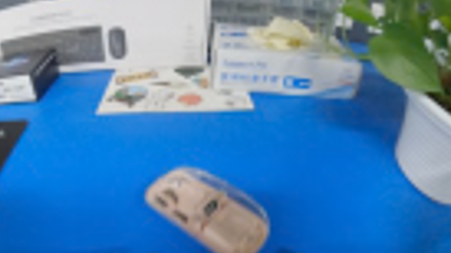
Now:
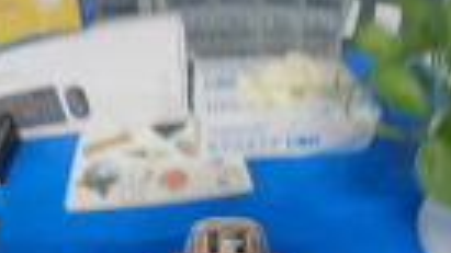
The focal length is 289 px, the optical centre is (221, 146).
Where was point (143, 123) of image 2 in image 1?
[168, 67]
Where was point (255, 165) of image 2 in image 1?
[256, 96]
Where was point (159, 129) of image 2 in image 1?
[181, 71]
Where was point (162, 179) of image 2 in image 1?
[181, 98]
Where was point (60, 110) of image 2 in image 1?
[101, 48]
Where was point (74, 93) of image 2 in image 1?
[115, 34]
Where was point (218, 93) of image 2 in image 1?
[232, 38]
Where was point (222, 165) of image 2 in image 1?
[230, 94]
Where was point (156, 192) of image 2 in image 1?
[175, 106]
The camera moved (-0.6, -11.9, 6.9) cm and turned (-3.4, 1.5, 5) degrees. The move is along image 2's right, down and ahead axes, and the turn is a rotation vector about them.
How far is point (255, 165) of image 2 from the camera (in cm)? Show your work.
In image 1: (256, 96)
Lens distortion: small
Corrected for the turn = (256, 96) rotated by (3.4, -1.5, -5) degrees = (243, 76)
Parallax in y = 76 - 165 = -89 px
Pixels from centre = 76 - 146 = -70 px
Depth = (focal length × move down - pixels from centre × move ahead) / parallax = (289 × (-11.9) - (-70) × 6.9) / (-89) = (-3439.1 - (-483)) / (-89) = -2956.1 / (-89) = 33.2 cm
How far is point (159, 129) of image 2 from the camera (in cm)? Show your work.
In image 1: (181, 71)
Lens distortion: small
Corrected for the turn = (181, 71) rotated by (3.4, -1.5, -5) degrees = (165, 56)
Parallax in y = 56 - 129 = -73 px
Pixels from centre = 56 - 146 = -90 px
Depth = (focal length × move down - pixels from centre × move ahead) / parallax = (289 × (-11.9) - (-90) × 6.9) / (-73) = (-3439.1 - (-621)) / (-73) = -2818.1 / (-73) = 38.6 cm
